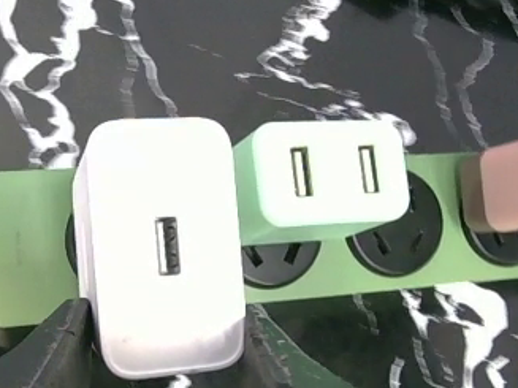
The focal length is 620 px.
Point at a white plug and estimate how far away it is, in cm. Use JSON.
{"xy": [159, 241], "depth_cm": 13.1}
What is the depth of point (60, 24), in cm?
23.8
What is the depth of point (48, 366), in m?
0.100
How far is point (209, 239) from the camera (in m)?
0.133
